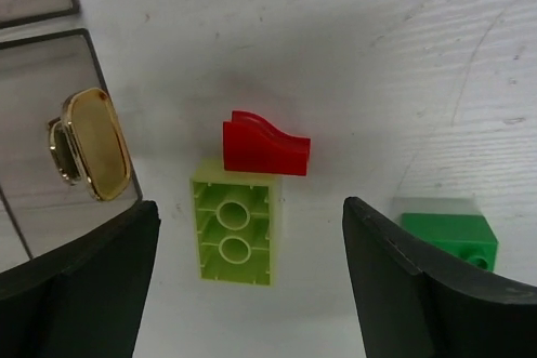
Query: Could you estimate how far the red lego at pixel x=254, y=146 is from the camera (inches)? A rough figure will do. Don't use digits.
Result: Six inches
